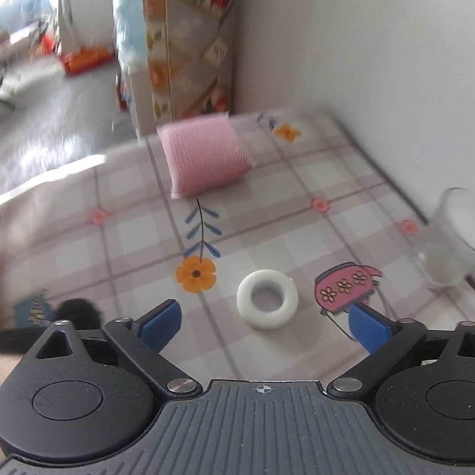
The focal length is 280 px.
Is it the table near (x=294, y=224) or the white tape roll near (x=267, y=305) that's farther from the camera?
The table.
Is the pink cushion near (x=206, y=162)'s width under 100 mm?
Yes.
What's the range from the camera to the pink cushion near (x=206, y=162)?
263 mm.
